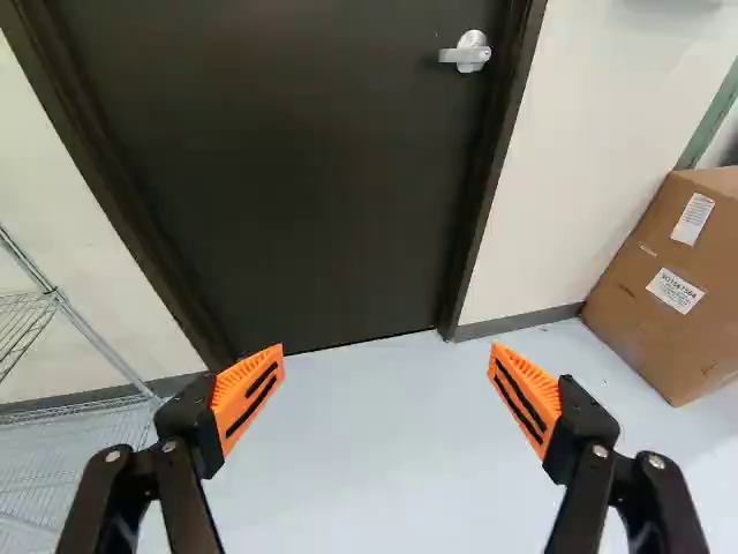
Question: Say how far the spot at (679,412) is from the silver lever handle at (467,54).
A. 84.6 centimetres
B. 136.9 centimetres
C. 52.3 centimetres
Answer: B

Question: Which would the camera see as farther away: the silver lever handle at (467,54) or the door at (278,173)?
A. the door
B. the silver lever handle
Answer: A

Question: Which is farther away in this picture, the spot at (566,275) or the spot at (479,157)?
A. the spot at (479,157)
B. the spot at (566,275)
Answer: B

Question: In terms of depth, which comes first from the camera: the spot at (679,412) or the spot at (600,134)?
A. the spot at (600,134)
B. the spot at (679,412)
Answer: A

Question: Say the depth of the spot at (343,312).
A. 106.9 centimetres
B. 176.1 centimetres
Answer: A

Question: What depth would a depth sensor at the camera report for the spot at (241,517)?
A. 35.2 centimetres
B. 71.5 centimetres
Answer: B

